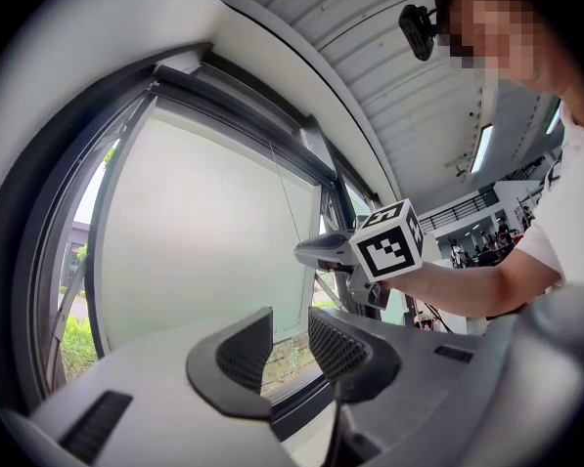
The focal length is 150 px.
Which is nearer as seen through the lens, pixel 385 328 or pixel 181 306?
pixel 385 328

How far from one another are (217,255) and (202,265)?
2.15 inches

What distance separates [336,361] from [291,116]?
1.336 m

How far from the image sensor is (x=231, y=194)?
0.472 m

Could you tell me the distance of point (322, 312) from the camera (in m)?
0.099

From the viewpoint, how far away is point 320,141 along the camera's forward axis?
886 mm

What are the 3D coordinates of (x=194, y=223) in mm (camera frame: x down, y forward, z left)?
(-31, 387, 287)

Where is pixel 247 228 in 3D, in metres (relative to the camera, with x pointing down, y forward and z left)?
(-0.019, 0.510, 0.160)

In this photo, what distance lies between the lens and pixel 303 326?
64.5 cm

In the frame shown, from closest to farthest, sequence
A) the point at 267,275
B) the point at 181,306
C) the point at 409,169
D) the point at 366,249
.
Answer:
1. the point at 366,249
2. the point at 181,306
3. the point at 267,275
4. the point at 409,169

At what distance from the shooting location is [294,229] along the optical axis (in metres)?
0.679

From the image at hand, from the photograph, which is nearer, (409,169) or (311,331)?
(311,331)

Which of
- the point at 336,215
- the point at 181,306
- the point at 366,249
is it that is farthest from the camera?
the point at 336,215

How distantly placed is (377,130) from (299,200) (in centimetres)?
160.1

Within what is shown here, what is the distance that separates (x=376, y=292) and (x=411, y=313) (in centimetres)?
217.6

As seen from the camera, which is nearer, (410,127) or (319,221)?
(319,221)

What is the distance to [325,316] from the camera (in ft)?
0.310

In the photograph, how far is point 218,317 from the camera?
411mm

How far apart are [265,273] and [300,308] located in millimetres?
293

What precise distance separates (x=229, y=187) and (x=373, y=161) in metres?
1.767

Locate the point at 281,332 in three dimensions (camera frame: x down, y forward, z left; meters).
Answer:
(0.443, 0.581, 0.047)

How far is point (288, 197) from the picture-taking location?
0.657 m

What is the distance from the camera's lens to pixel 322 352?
0.090 metres
